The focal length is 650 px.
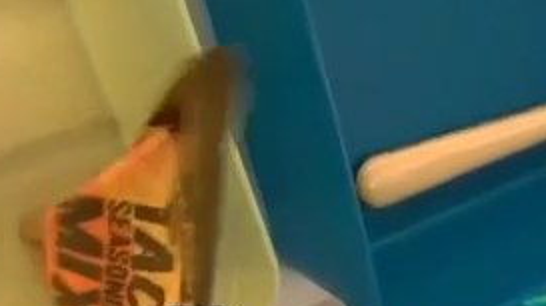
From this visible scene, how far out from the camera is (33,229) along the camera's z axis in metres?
0.197

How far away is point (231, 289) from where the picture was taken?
0.174 m

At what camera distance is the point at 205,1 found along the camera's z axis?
0.745 feet

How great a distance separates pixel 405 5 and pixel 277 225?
103 mm

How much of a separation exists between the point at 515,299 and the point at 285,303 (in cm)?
7.6

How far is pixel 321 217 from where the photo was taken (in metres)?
0.200

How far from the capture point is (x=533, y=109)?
304 millimetres

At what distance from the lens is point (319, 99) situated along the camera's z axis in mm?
178

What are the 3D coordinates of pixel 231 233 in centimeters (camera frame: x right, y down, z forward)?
(-1.1, 2.1, 16.9)

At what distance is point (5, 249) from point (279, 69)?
0.102 meters

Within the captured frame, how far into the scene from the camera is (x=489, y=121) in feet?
0.962

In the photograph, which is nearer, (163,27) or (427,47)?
(163,27)

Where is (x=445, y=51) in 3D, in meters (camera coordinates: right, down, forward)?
(0.066, -0.039, 0.282)

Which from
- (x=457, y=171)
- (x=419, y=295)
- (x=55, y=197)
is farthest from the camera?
(x=457, y=171)

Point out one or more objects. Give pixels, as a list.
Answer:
- orange seasoning-mix packet (123, 261)

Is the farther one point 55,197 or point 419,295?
point 419,295

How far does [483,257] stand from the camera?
0.821ft

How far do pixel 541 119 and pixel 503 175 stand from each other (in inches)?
1.02
